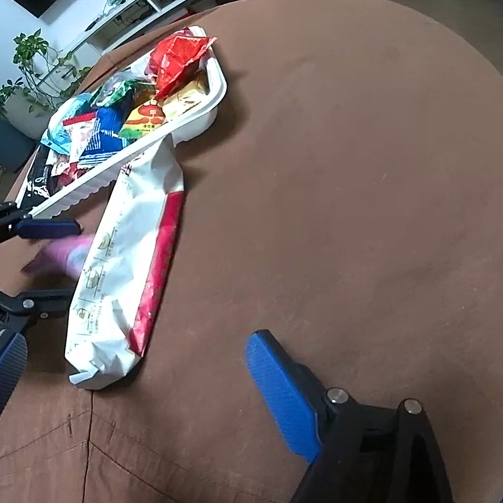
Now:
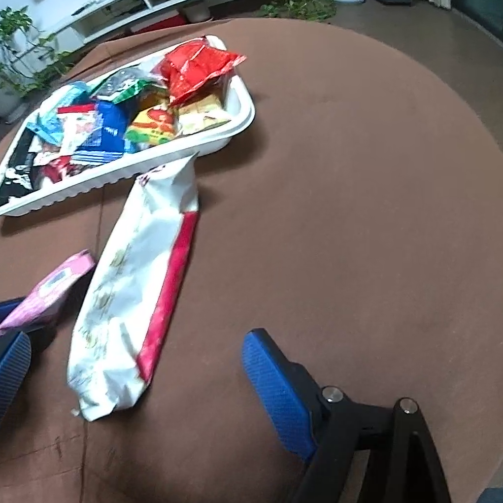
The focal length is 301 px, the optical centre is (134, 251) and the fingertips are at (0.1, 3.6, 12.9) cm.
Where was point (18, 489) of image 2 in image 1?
[37, 468]
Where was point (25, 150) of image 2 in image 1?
[43, 164]
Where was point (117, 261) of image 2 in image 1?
[105, 244]
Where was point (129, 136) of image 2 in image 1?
[124, 134]
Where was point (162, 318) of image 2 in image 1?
[152, 293]
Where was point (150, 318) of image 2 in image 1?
[141, 294]
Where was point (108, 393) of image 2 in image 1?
[93, 361]
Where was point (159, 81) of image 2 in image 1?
[148, 79]
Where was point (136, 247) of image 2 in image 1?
[121, 229]
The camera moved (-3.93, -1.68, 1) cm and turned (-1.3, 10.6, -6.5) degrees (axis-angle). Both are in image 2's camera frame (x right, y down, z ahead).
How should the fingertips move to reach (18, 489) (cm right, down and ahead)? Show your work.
Same point in image 1: (37, 468)
Lens distortion: large, but it has little effect on this depth
Corrected for the turn = (37, 468) rotated by (1.3, -10.6, 6.5) degrees = (-53, 460)
Shift in x = -53 - 18 = -71 px
Pixels from centre = -53 - 134 = -187 px
Depth = (focal length * move right - pixels from centre * move ahead) / shift = (301 * (-3.93) - (-187) * 1) / (-71) = (-1182.93 - (-187)) / (-71) = -995.93 / (-71) = 14.0 cm
Right of the camera ~ -7.6 cm
Down from the camera ~ 15.6 cm
Offset = (right, down, depth) - fingertips = (-7.6, 15.6, 14.0) - (0.1, 3.6, 12.9) = (-7.7, 12.0, 1.1) cm
Would the fingertips close on that exact spot? no
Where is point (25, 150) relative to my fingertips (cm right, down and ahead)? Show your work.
Same point in image 1: (43, 164)
Lens distortion: too large to triangulate
Depth ~ 30.9 cm
Right of the camera ~ -12.2 cm
Down from the camera ~ -11.3 cm
Offset = (right, down, depth) - fingertips = (-12.2, -11.3, 30.9) - (0.1, 3.6, 12.9) = (-12.3, -14.9, 18.0) cm
Would the fingertips close on that exact spot? no
